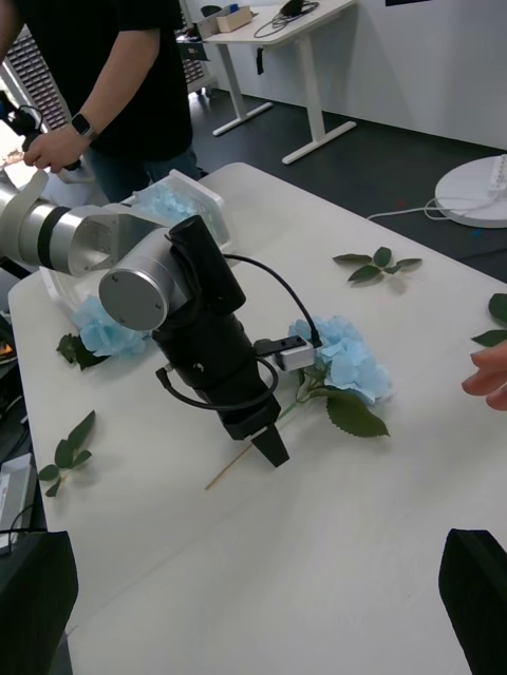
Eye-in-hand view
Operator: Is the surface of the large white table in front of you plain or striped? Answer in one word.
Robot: Plain
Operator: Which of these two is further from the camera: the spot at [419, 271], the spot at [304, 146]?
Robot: spot at [304, 146]
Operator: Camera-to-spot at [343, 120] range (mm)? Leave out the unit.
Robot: 2913
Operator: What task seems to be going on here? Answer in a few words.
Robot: Handling artificial-looking flowers with robot arms
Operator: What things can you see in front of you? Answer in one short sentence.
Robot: I can see a robot arm, blue flowers, green leaf sprigs, a white container, white tables, a person wearing a watch, and part of another hand.
